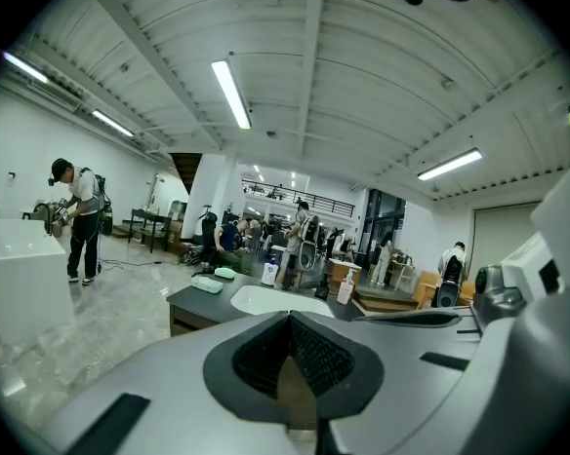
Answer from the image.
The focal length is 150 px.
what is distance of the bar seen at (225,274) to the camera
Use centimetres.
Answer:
71.8 centimetres
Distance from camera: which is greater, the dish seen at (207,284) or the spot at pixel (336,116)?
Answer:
the spot at pixel (336,116)
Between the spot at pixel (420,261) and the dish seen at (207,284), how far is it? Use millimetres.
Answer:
4677 millimetres
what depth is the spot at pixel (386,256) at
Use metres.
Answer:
3.701 metres
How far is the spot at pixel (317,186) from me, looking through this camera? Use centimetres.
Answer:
534.2 centimetres
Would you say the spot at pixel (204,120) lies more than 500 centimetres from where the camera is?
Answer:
no
